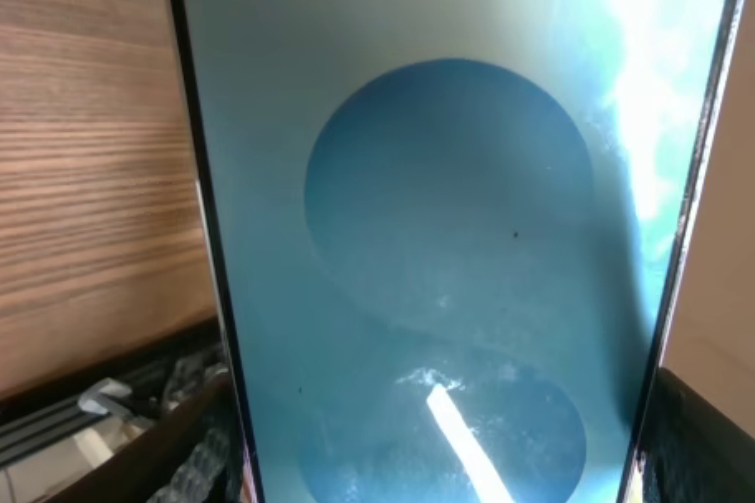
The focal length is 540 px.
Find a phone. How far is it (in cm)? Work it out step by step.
Pixel: (452, 65)
Endpoints: (202, 208), (694, 208)
Span in pixels = 694 − 202 = 492 px
Real span ≈ 7.0 cm
Depth = focal length × real span ÷ span in pixels = 540 × 7.0 ÷ 492 = 7.7 cm
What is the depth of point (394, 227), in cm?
7.7
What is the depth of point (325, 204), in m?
0.07
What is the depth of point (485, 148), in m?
0.07
